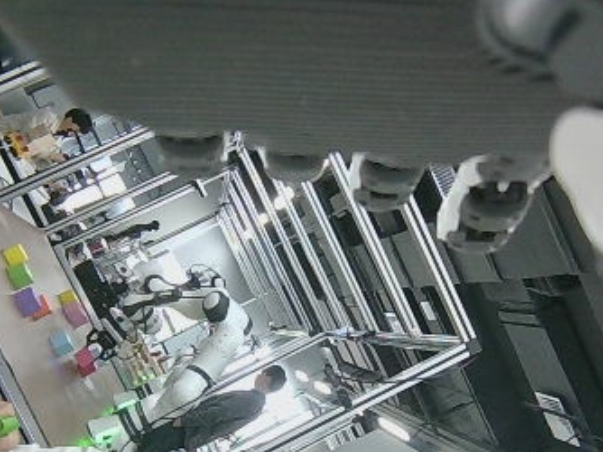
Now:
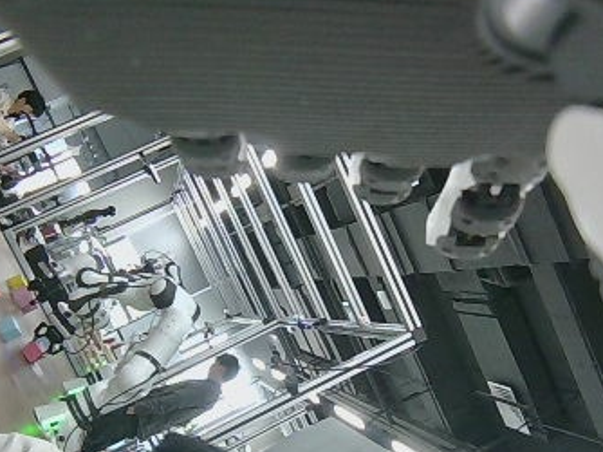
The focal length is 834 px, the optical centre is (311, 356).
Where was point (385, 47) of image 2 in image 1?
on the gripper
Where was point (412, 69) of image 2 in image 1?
on the gripper
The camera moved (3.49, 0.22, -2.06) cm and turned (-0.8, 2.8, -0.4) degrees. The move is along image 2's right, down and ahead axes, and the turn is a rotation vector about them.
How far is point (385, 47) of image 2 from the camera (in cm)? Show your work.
Match in image 1: it moves with the camera, so can't triangulate
Depth by eye ≈ 7.9 cm
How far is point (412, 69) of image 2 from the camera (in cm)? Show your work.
Match in image 1: it moves with the camera, so can't triangulate
Depth by eye ≈ 8.2 cm
